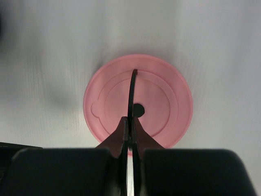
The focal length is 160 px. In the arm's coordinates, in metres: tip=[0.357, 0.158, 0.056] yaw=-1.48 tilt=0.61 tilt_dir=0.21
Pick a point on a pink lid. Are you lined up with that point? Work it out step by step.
Pink lid: at (163, 102)
Spot straight below the gripper: (133, 108)
Error right in the image: about 0.034 m
Error up in the image: about 0.006 m
Image right, in the arm's axes = (cos(yaw), sin(yaw)) = (cos(-1.48), sin(-1.48)) = (0.091, -0.996)
Image up, in the arm's axes = (-sin(yaw), cos(yaw)) = (0.996, 0.091)
Move = error right * image right + error up * image up = 0.034 * (0.091, -0.996) + 0.006 * (0.996, 0.091) = (0.009, -0.033) m
Goal = tip + move = (0.357, 0.158) + (0.009, -0.033) = (0.366, 0.125) m
Distance to move = sqrt(0.009^2 + (-0.033)^2) = 0.034 m
Lined up (within 0.02 m)? 0.034 >= 0.02, so no
